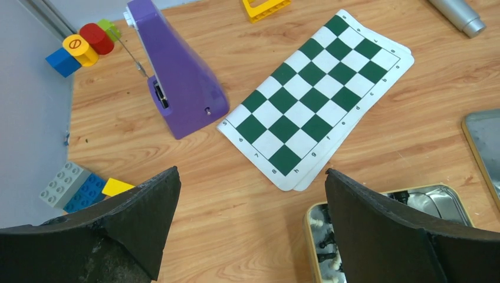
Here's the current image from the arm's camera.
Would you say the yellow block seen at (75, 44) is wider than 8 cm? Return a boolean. False
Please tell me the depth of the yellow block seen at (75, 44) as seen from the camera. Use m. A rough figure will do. 0.48 m.
